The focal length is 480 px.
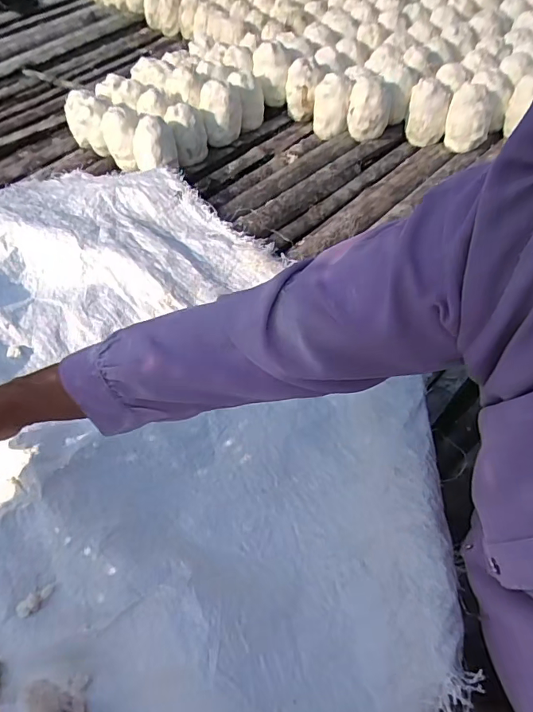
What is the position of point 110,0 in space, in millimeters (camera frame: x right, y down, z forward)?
(-421, -962, 1312)

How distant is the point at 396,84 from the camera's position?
898mm

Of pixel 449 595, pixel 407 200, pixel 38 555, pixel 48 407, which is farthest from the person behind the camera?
pixel 407 200

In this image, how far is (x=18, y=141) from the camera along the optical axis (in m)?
1.03

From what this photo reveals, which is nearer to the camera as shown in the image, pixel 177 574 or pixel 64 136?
pixel 177 574

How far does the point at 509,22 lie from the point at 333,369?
108.1 centimetres

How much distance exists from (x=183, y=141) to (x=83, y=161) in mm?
239

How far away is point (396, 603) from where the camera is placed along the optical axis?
411 mm

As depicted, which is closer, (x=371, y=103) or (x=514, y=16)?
(x=371, y=103)

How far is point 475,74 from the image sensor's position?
0.91 m

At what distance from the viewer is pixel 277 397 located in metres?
0.39

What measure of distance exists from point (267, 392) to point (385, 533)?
187 mm

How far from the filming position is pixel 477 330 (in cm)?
26.4

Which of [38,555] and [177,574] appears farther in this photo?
[38,555]

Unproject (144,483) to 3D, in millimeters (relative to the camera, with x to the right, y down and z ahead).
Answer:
(-140, 146, 554)

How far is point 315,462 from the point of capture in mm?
543

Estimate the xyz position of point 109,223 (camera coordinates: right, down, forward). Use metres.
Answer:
(-0.258, -0.218, 0.796)

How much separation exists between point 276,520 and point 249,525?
0.03m

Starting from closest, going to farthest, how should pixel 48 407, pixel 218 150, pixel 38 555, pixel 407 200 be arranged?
pixel 48 407
pixel 38 555
pixel 407 200
pixel 218 150

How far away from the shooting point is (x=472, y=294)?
0.25 m

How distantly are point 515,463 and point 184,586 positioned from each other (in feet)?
1.07

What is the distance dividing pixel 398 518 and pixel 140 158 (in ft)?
2.41

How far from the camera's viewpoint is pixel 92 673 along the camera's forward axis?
17.62 inches
